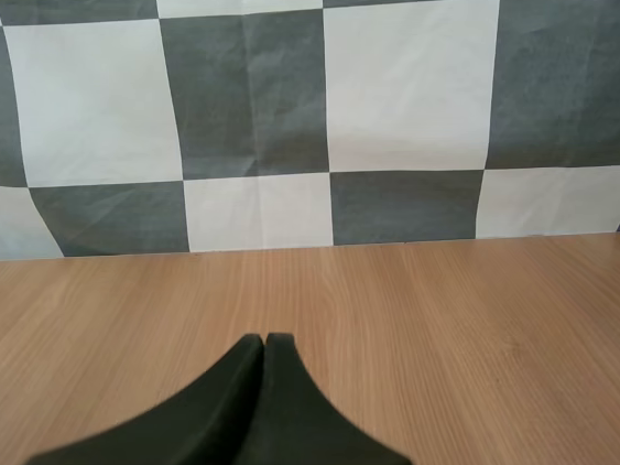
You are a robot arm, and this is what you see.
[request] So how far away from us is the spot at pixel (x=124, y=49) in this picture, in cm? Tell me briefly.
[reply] Approximately 40.8 cm.
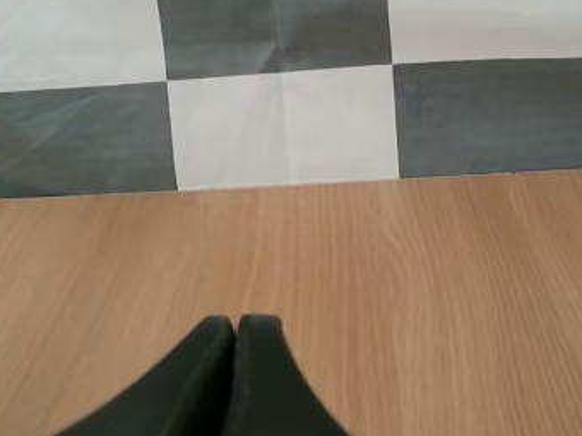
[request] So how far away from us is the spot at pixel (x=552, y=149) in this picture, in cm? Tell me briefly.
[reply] Approximately 44.3 cm.
